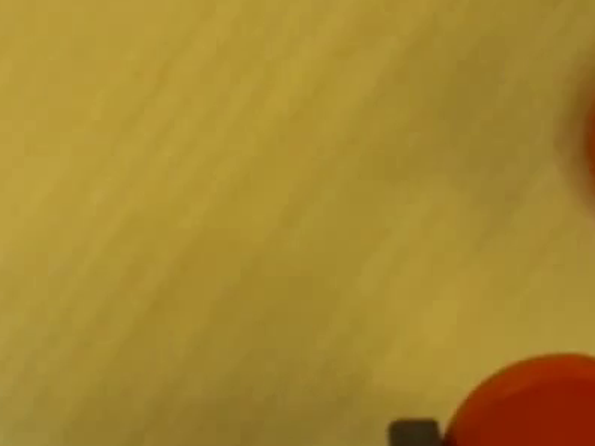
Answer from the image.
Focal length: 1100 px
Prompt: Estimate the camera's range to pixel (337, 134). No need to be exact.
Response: 20 cm.

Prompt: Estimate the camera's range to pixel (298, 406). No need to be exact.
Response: 22 cm.

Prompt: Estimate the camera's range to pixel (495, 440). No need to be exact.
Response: 14 cm.

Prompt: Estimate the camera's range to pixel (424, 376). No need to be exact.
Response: 22 cm.

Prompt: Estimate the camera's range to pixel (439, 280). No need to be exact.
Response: 21 cm.

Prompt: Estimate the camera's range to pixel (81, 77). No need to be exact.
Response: 20 cm.

